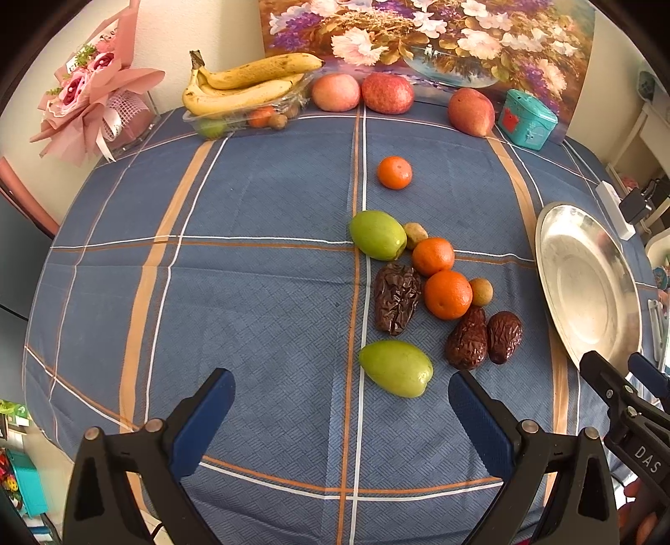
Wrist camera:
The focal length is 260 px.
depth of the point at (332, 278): 211 millimetres.
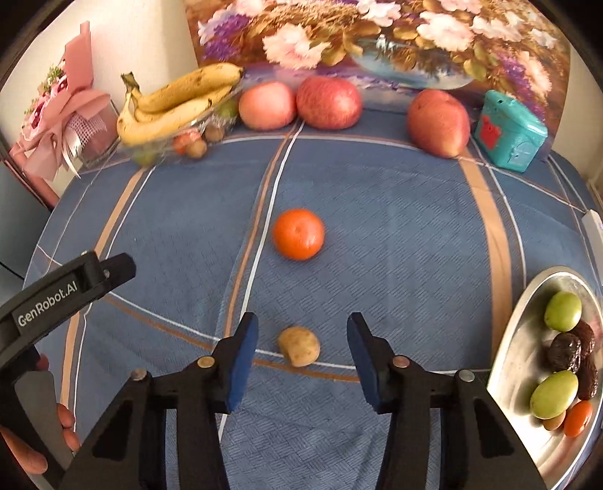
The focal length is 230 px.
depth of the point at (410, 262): 152 millimetres.
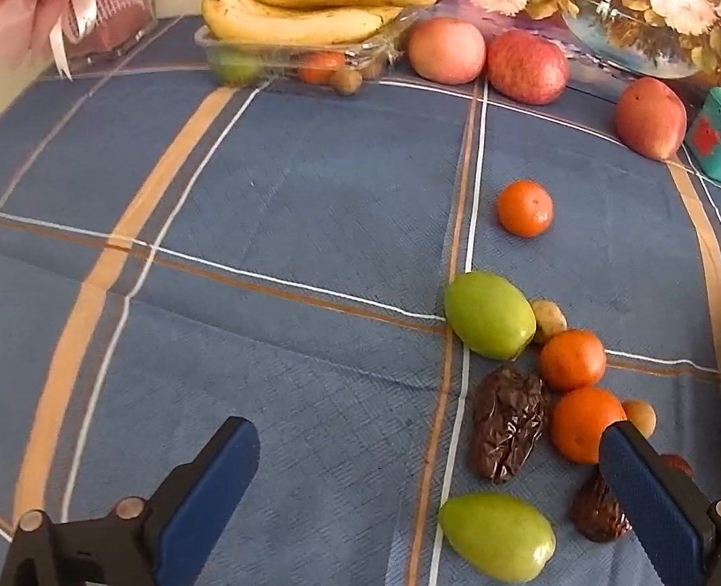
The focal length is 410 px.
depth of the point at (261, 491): 170 millimetres.
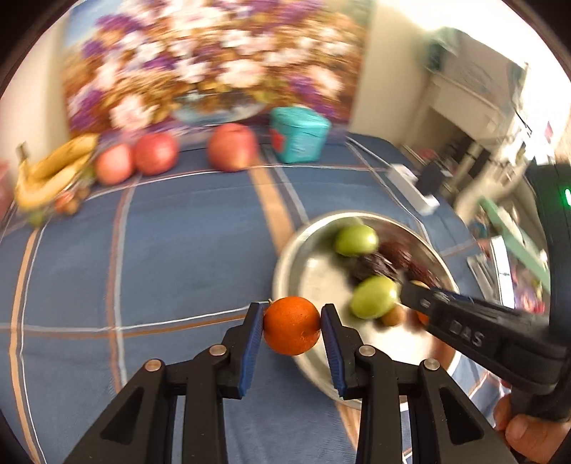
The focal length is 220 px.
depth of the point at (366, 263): 221 millimetres.
